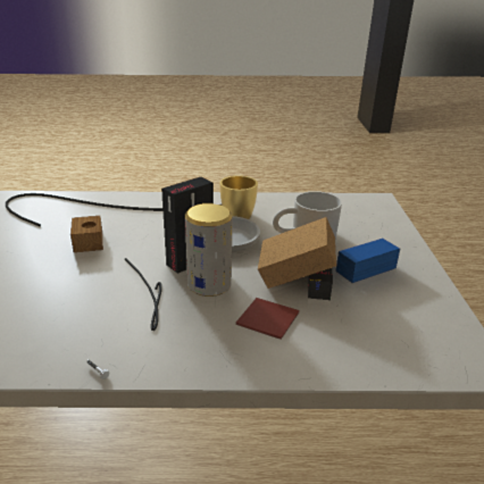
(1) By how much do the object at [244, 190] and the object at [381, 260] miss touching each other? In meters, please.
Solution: Approximately 0.215 m.
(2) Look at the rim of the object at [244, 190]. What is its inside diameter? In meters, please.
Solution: Approximately 0.063 m.
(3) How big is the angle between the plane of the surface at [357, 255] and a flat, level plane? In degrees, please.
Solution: Approximately 1°.
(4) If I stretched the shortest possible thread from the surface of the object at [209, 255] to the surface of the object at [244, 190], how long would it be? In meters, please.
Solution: Approximately 0.178 m.
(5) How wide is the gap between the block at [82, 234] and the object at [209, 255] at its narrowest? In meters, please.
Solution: Approximately 0.177 m.
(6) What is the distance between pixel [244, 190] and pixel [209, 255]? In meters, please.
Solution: Approximately 0.247 m.
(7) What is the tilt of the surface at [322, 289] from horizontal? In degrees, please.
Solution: Approximately 90°.
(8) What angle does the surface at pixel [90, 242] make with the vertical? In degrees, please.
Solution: Approximately 0°.
